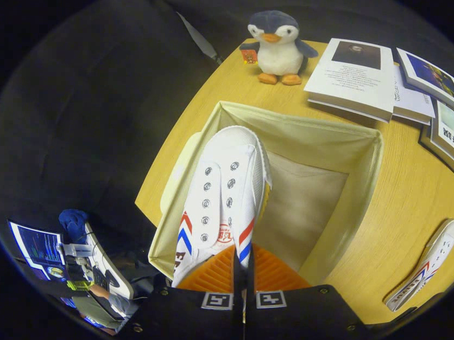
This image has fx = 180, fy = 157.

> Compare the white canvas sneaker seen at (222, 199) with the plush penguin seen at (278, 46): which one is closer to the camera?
white canvas sneaker
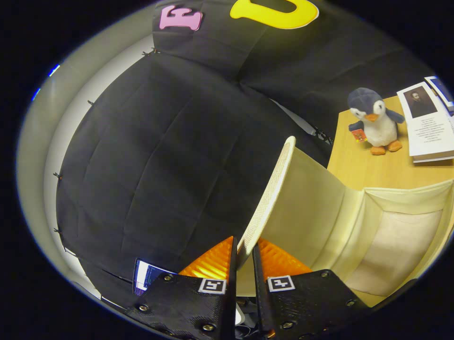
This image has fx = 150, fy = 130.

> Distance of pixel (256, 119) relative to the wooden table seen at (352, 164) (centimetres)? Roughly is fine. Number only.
59
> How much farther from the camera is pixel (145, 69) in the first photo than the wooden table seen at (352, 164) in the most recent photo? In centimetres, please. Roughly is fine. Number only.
22
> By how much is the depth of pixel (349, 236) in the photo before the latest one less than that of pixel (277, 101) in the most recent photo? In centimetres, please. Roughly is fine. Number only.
76
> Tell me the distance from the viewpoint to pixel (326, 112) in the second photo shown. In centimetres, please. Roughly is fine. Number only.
72
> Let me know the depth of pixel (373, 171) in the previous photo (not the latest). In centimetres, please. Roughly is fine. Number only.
12
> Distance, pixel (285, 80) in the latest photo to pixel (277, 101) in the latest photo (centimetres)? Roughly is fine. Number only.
23
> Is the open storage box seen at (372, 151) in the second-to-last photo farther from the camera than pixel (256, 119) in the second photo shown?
Nope.
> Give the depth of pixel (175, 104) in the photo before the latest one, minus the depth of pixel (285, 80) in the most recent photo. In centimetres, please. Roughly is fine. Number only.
22
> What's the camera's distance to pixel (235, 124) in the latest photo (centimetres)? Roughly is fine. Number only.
81
